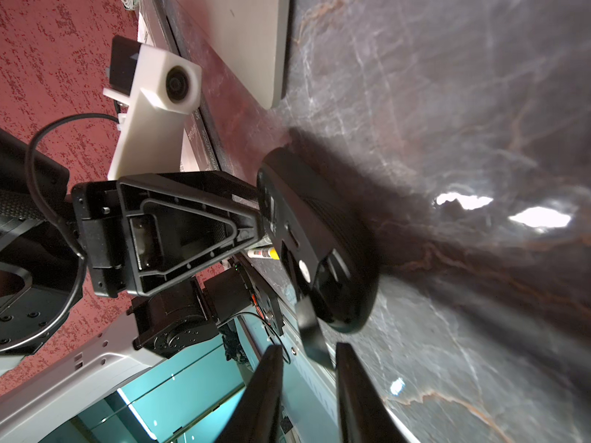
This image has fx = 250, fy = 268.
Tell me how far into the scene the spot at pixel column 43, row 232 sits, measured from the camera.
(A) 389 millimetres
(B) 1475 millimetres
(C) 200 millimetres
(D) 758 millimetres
C
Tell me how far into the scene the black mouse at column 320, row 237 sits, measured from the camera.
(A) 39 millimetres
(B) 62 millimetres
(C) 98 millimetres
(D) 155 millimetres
C
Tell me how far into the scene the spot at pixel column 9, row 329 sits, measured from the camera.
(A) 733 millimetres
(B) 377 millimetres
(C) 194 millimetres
C
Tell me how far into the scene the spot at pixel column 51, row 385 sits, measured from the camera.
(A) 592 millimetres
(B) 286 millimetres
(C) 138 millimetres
B
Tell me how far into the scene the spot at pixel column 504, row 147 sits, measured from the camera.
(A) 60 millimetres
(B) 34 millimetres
A
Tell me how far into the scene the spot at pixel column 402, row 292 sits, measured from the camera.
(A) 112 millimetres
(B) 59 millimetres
A
